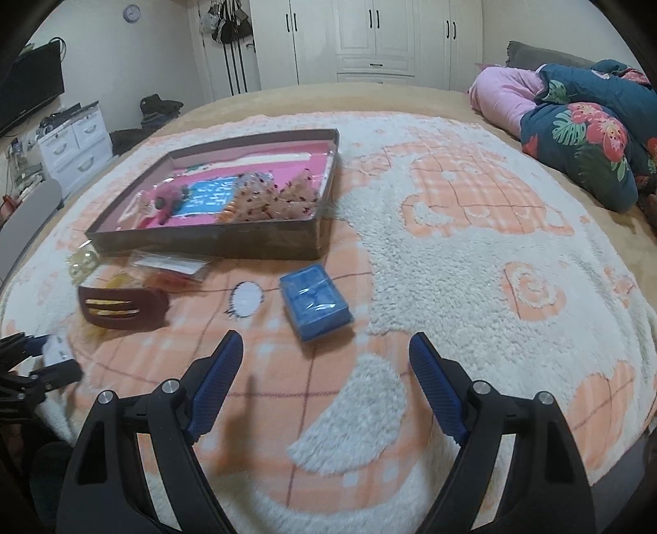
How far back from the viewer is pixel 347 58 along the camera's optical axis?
1825mm

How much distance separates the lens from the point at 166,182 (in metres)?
0.343

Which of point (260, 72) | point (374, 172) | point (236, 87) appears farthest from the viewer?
point (236, 87)

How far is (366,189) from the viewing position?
259mm

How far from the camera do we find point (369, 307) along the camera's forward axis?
0.517ft

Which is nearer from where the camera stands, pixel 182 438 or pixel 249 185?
pixel 182 438

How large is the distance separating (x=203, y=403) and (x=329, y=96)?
1.015 meters

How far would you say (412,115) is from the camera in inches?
21.32

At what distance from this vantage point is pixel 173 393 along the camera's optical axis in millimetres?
63

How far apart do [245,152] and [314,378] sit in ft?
1.163

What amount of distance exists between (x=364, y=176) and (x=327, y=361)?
8.75 inches

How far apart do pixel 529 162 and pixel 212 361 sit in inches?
22.34

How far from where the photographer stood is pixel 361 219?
0.733 ft

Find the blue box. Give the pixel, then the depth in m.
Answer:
[316, 302], 0.138 m

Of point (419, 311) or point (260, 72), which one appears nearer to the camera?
point (419, 311)

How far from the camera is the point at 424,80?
1.904 m

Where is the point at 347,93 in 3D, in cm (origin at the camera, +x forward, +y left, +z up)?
(85.8, -8.8, 73.4)

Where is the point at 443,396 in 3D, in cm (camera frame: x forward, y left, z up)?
(7.2, -4.0, -4.3)
